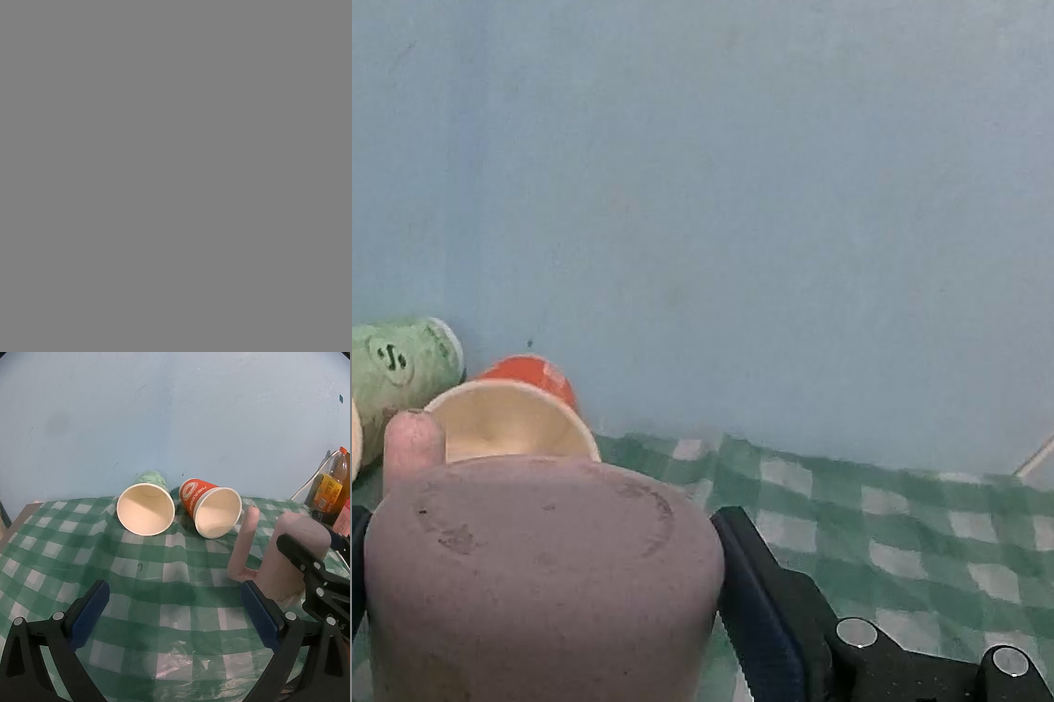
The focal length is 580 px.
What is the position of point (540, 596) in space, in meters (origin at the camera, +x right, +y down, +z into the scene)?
(-0.021, 0.034, 0.072)

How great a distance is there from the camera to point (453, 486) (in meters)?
0.092

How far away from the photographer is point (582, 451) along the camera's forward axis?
9.29 inches

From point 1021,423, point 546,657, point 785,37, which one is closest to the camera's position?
point 546,657

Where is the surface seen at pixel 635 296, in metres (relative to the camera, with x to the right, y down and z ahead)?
(-0.042, -0.034, 0.358)

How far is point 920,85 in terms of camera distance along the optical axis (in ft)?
1.020

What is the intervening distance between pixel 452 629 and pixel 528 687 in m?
0.014

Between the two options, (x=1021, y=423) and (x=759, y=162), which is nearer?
(x=759, y=162)

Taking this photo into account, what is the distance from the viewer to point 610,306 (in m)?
0.360

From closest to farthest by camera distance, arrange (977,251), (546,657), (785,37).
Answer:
(546,657) → (785,37) → (977,251)

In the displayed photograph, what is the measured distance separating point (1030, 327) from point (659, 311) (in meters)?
0.263

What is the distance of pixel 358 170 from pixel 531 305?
0.506 ft

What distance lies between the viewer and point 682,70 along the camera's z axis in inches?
12.22

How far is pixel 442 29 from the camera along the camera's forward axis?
0.295 m

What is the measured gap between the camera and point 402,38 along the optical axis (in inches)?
11.62

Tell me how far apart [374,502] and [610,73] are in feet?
0.903

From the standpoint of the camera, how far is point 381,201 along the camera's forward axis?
13.09 inches

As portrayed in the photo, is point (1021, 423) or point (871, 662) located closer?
point (871, 662)

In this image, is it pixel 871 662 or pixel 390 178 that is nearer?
pixel 871 662

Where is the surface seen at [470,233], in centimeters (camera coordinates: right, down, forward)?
(-14.6, -7.7, 34.2)

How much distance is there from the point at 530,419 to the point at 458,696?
7.06 inches

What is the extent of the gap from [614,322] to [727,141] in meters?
0.134

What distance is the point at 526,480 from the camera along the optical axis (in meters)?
0.098
